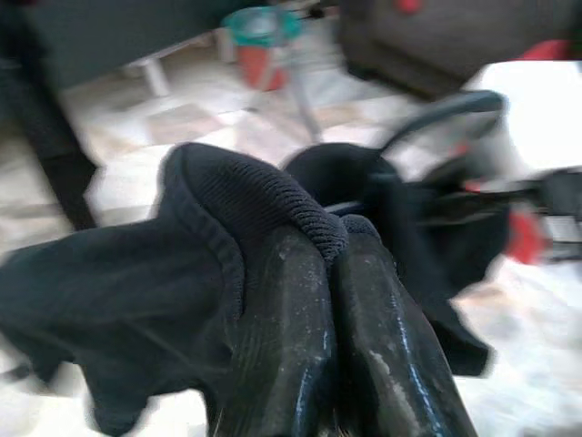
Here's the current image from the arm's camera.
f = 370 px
distance from camera to the surface at (187, 206) in centimeters?
Answer:
11.1
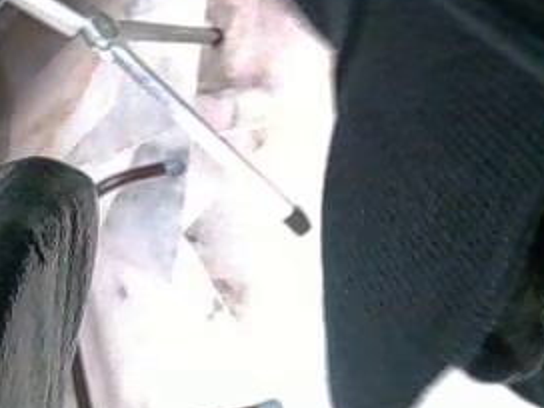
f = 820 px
distance from camera to the surface at (155, 395) in centimeters?
Answer:
104.8
